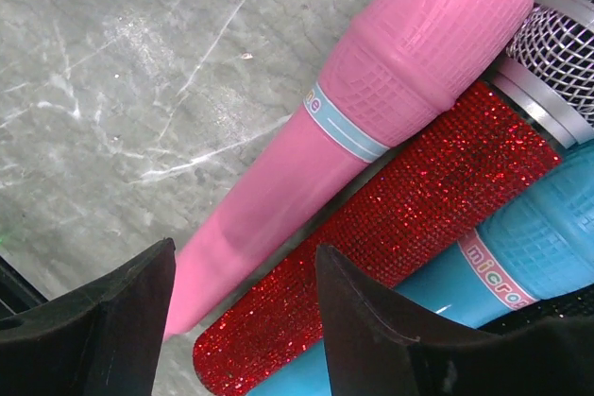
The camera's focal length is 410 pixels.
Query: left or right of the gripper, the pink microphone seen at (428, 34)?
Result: Right
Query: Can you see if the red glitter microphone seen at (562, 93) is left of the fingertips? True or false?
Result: False
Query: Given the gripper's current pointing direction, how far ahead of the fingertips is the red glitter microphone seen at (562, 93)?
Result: ~1.7 centimeters
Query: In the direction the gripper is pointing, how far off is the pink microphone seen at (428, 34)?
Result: ~3.3 centimeters
